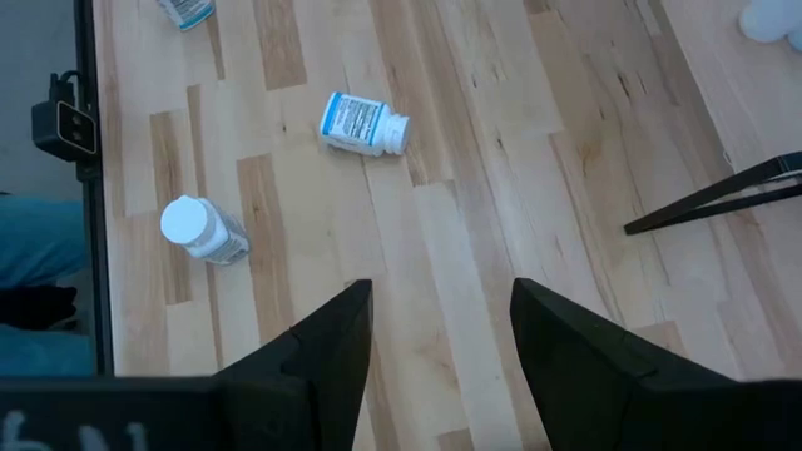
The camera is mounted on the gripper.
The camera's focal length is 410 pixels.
Prompt: If you reflected this image in a mirror held along its side edge, would the reflection show the bottle @ 364,129 to the left or right of the white cap @ 184,217?
A. left B. right
Response: A

Prompt: If you scatter-plot the objects' pixel coordinates on matplotlib's default y-up axes without inverting them, which of the white cap @ 184,217 or the bottle @ 364,129 is plotted higher?
A. the white cap B. the bottle
Response: A

Prompt: If the bottle @ 364,129 were pushed straight away from the white cap @ 184,217, which way would it move from the camera's view, right or left?
A. left B. right
Response: B

Prompt: If you read the image row by row starting at the bottom edge, which of the bottle @ 364,129 or the white cap @ 184,217 comes up first?
A. the white cap B. the bottle
Response: A

